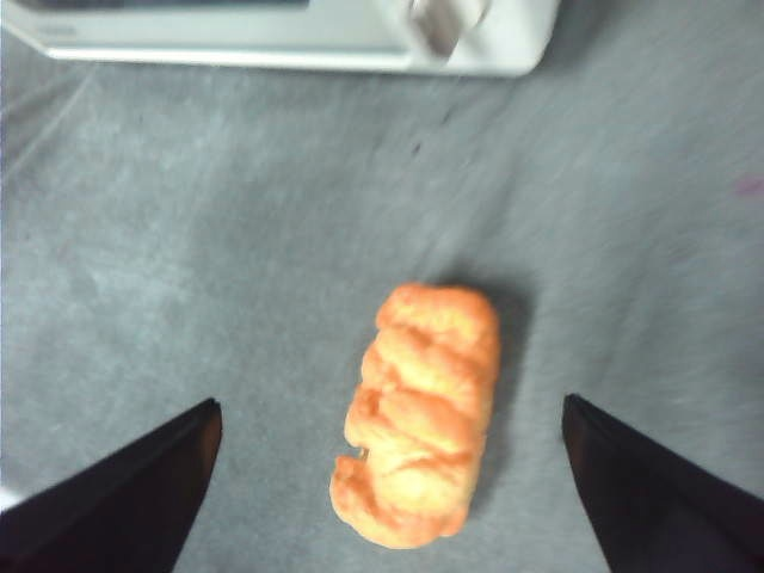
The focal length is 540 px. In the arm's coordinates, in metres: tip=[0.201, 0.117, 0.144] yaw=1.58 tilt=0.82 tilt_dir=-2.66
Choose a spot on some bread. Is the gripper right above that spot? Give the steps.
Bread: at (421, 412)
Going straight down, the gripper lands at: (518, 443)
Error right in the image ~ -0.027 m
Error up in the image ~ 0.009 m
Image right, in the arm's axes = (cos(yaw), sin(yaw)) = (cos(1.58), sin(1.58)) = (-0.009, 1.000)
Image up, in the arm's axes = (-sin(yaw), cos(yaw)) = (-1.000, -0.009)
Move = error right * image right + error up * image up = -0.027 * (-0.009, 1.000) + 0.009 * (-1.000, -0.009) = (-0.009, -0.027) m
Target = tip + move = (0.201, 0.117) + (-0.009, -0.027) = (0.192, 0.090) m
Length of the move = sqrt((-0.009)**2 + (-0.027)**2) = 0.028 m
Lined up (within 0.02 m)? 0.028 >= 0.02, so no
